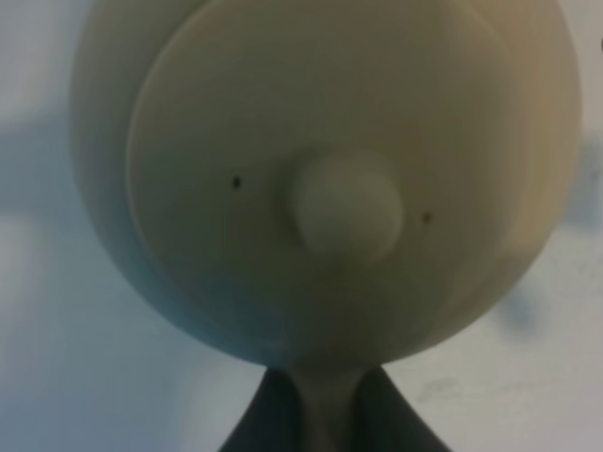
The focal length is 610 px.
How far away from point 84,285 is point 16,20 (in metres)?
0.084

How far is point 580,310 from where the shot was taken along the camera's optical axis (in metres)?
0.185

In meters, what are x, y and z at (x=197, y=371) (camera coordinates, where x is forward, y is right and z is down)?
(0.202, -0.034, 0.048)

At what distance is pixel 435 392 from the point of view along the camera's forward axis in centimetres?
19.4

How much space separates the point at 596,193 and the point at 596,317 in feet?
0.126

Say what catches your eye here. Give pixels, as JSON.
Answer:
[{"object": "knobbed lid", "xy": [346, 204]}]

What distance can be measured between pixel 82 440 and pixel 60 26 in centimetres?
13.6

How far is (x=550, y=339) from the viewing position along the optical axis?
0.614ft

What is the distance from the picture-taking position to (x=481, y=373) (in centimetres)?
19.1

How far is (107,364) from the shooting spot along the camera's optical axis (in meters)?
0.205

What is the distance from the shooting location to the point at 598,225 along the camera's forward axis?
178 millimetres

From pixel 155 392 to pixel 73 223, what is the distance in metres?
0.062

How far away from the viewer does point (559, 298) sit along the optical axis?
0.184 metres

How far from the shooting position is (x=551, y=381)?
19.0cm

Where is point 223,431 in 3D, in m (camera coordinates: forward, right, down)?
(0.206, -0.026, 0.069)
